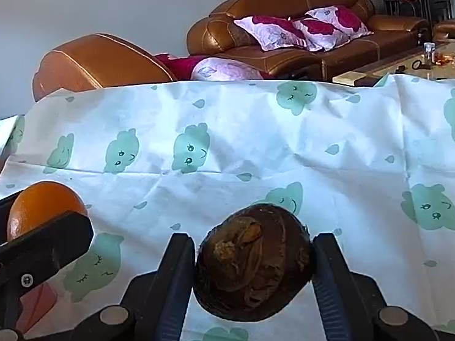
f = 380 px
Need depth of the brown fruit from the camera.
around 10.6 cm
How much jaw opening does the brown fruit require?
around 4.1 cm
